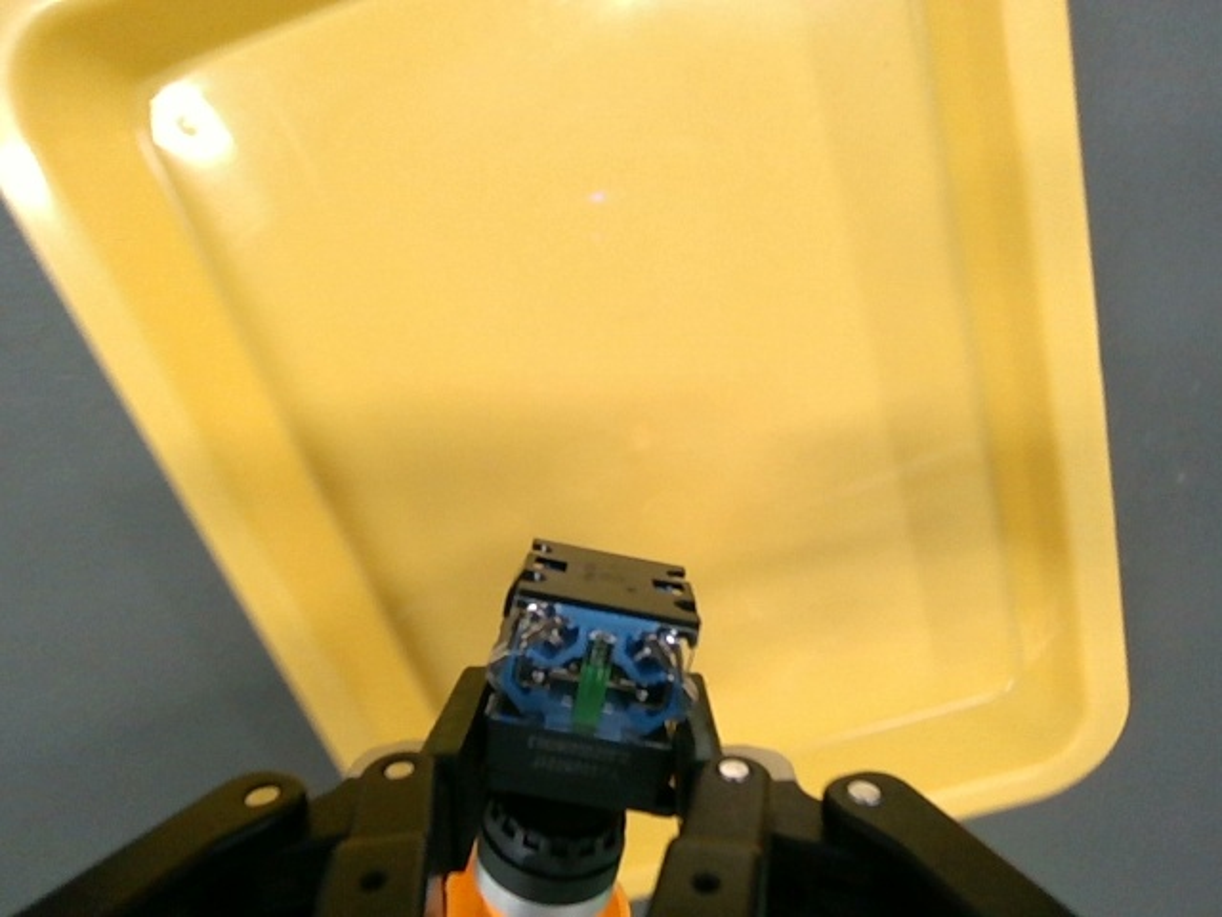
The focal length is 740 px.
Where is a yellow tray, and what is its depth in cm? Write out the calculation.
Position in the image: (707, 285)
Edge pixels: (128, 406), (1102, 406)
Size in the image = 1102 - 128 = 974 px
True size ~ 27.9 cm
Distance = focal length * true size / size in the image = 740 * 27.9 / 974 = 21.2 cm
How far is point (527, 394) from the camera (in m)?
0.236
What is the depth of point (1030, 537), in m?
0.247
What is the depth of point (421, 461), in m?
0.244
